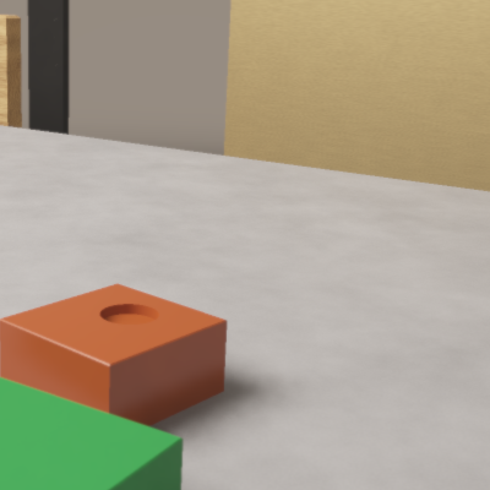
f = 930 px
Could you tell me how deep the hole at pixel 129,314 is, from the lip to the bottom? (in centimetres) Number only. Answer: 0.4
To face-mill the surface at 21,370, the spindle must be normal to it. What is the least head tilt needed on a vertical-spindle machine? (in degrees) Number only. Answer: 90
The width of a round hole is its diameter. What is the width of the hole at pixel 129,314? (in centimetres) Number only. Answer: 2.3
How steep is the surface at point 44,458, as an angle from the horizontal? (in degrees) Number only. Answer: 0
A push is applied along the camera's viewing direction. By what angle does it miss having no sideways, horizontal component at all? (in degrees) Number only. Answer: 74
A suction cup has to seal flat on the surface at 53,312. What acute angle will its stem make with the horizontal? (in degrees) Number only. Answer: 90
